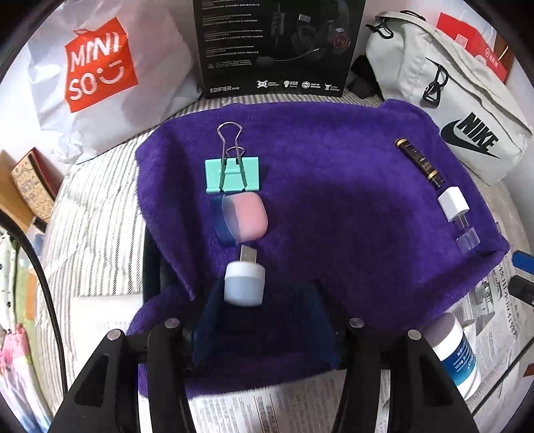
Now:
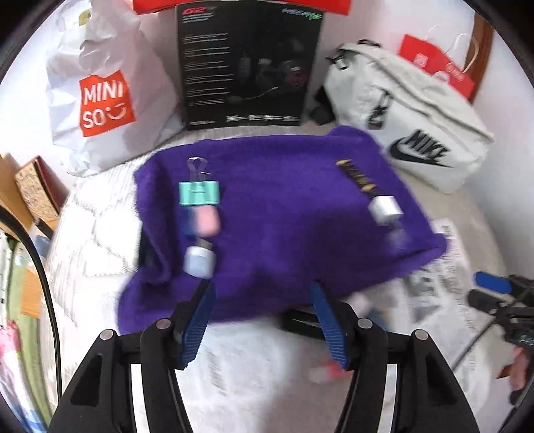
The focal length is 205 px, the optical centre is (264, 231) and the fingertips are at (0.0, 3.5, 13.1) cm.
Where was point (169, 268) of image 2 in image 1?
[190, 288]
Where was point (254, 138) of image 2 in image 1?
[298, 104]
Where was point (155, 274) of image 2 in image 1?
[175, 298]
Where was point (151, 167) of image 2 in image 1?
[159, 140]
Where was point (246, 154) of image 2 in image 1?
[288, 125]
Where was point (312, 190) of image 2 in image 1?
[373, 175]
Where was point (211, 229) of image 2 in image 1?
[255, 228]
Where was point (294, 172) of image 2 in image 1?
[349, 151]
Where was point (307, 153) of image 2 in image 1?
[362, 128]
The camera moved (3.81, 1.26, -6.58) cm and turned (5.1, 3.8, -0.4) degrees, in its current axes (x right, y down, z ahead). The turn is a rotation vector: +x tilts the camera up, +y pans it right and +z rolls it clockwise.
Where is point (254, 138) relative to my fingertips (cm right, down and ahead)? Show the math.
Same point in image 1: (298, 104)
Lens distortion: too large to triangulate
Depth by eye ≈ 25.2 cm
Right of the camera ≈ -1.4 cm
Down from the camera ≈ -12.4 cm
From the fingertips = (right, down, depth) − fingertips = (-1.4, -12.4, 25.2) − (0.0, 3.5, 13.1) = (-1.4, -15.9, 12.1) cm
Between the fingers? no
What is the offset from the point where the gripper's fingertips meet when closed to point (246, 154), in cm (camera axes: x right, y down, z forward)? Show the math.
Same point in image 1: (288, 125)
Lens distortion: too large to triangulate
Depth by eye ≈ 25.9 cm
Right of the camera ≈ -2.4 cm
Down from the camera ≈ -10.2 cm
From the fingertips = (right, down, depth) − fingertips = (-2.4, -10.2, 25.9) − (0.0, 3.5, 13.1) = (-2.4, -13.7, 12.8) cm
Between the fingers? no
